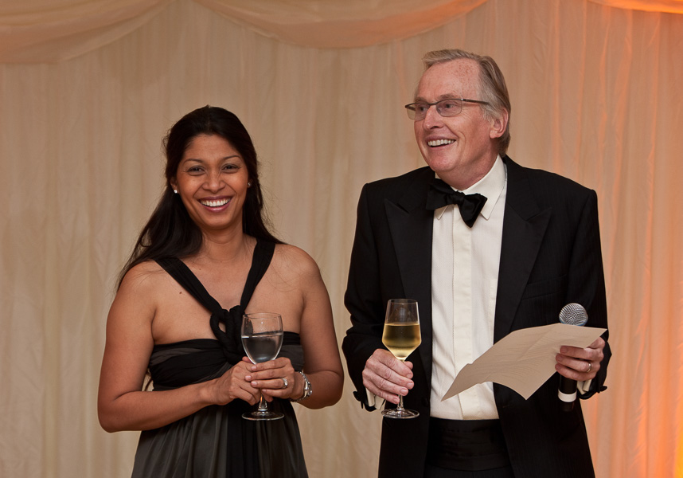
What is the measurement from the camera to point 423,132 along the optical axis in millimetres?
2322

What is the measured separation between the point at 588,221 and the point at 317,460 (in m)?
2.72

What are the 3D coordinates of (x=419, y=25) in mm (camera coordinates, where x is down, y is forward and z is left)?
(-1167, 4145, -425)

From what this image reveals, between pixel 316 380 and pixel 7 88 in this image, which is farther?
pixel 7 88

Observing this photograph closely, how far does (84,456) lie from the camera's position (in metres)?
4.38

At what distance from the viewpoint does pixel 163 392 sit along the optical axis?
7.68 ft

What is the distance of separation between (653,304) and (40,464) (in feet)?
11.7

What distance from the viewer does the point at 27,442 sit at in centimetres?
432

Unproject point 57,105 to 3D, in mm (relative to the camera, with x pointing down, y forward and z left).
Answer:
(-764, 4332, 1626)

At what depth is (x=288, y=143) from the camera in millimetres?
4473

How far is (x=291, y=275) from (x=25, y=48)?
2.27m

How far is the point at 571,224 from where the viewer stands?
2.26 metres

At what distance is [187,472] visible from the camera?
2.34m

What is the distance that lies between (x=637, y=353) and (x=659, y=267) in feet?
1.61

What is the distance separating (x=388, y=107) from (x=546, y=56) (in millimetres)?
925

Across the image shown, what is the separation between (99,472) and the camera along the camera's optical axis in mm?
4383

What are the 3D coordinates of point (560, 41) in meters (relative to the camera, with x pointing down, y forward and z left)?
(-1.09, 4.20, -1.21)

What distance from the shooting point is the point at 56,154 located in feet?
14.3

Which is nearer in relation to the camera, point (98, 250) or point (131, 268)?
point (131, 268)

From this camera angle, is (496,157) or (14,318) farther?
(14,318)

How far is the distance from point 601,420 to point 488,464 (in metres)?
2.37
